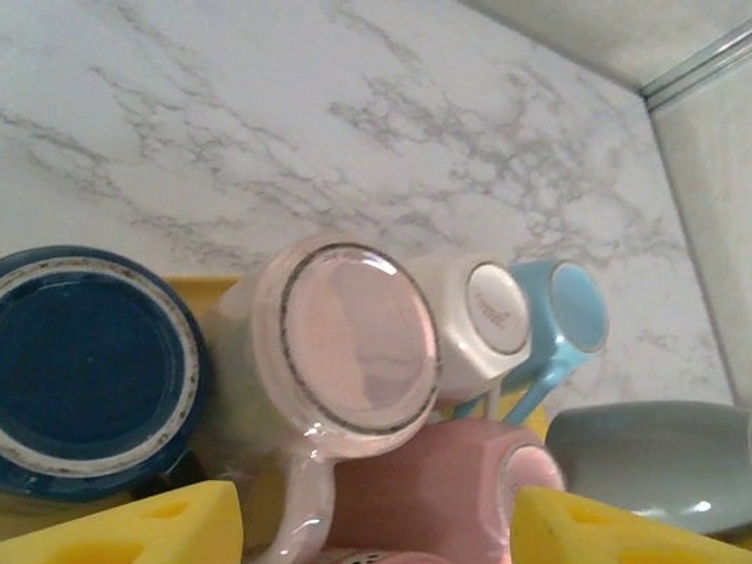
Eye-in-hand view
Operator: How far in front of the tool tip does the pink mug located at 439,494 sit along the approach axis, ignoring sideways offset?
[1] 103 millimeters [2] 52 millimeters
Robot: 1
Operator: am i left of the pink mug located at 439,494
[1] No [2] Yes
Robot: 2
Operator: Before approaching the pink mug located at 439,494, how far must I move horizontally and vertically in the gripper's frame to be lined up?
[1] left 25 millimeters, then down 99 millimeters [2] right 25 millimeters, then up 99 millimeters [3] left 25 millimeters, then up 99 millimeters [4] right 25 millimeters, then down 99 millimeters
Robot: 4
